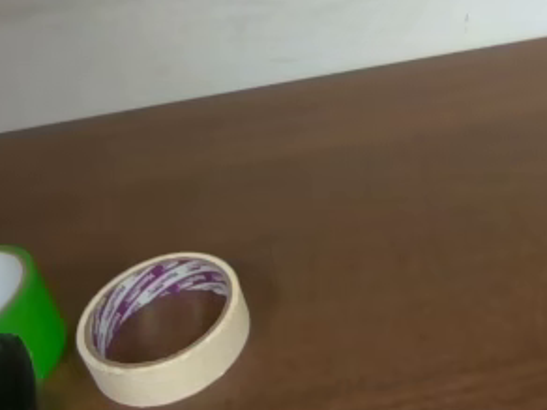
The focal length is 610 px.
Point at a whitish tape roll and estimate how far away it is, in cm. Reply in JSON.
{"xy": [152, 382], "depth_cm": 29.7}
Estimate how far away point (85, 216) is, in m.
0.472
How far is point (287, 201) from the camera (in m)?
0.442
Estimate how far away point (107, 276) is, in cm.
40.2
